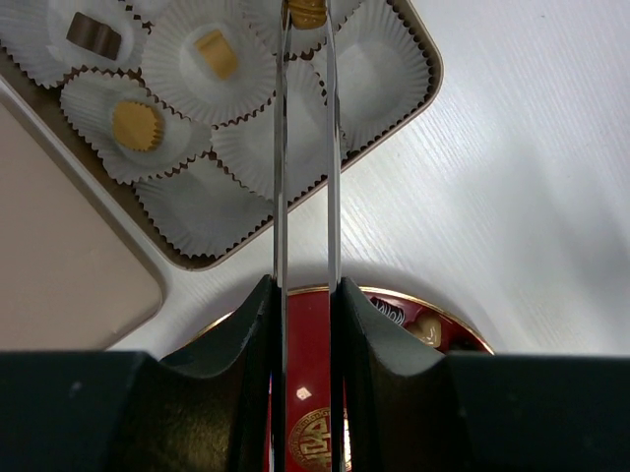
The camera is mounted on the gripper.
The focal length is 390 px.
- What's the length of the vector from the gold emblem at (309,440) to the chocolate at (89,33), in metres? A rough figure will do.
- Roughly 0.32 m.
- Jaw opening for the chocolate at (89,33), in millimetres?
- Looks like 16 mm.
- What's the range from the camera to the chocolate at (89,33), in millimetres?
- Close to 207 mm.
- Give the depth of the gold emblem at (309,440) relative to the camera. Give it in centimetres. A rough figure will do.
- 32 cm from the camera.
